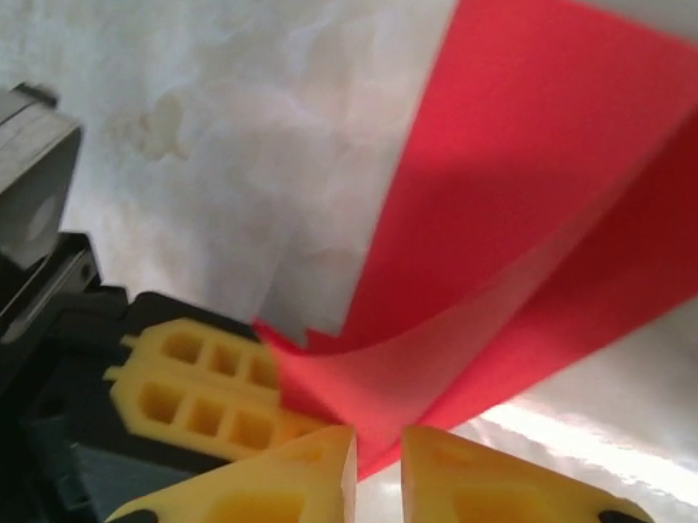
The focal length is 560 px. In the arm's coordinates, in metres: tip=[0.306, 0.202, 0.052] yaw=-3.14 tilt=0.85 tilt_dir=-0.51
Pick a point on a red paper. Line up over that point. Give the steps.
Red paper: pixel (590, 162)
Going straight down, the gripper lands at: (509, 392)
Gap right in the image ≈ 0.017 m
Gap up in the image ≈ 0.049 m
Image right, in the arm's axes = (cos(yaw), sin(yaw)) = (cos(-3.14), sin(-3.14)) = (-1.000, -0.002)
Image up, in the arm's axes = (-sin(yaw), cos(yaw)) = (0.002, -1.000)
Move = gap right × image right + gap up × image up = 0.017 × (-1.000, -0.002) + 0.049 × (0.002, -1.000) = (-0.017, -0.049) m
Goal = tip + move = (0.306, 0.202) + (-0.017, -0.049) = (0.289, 0.153) m
Length of the move = √((-0.017)² + (-0.049)²) = 0.052 m
Lined up to begin with (within 0.02 m)? 0.052 ≥ 0.02, so no
